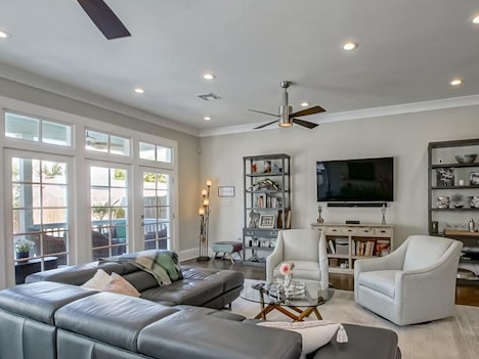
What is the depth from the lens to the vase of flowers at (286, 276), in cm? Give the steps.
Edges: (288, 262), (285, 288)
Physical size across the line of sight: about 27.3 cm
Size in the image = sqrt((288 - 285)^2 + (288 - 262)^2) = 26 px
Focal length: about 310 px
Distance from the camera = focal length * physical size / size in the image = 310 * 27.3 / 26 = 325.5 cm
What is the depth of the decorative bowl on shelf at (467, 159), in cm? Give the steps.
Edges: (454, 157), (477, 155)
Physical size across the line of sight: about 35.9 cm
Size in the image = sqrt((477 - 454)^2 + (157 - 155)^2) = 23 px
Distance from the camera = focal length * physical size / size in the image = 310 * 35.9 / 23 = 483.9 cm
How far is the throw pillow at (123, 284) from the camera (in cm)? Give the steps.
Edges: (107, 286), (140, 295)
Physical size across the line of sight: about 30.2 cm
Size in the image = sqrt((140 - 107)^2 + (295 - 286)^2) = 34 px
Distance from the camera = focal length * physical size / size in the image = 310 * 30.2 / 34 = 275.4 cm
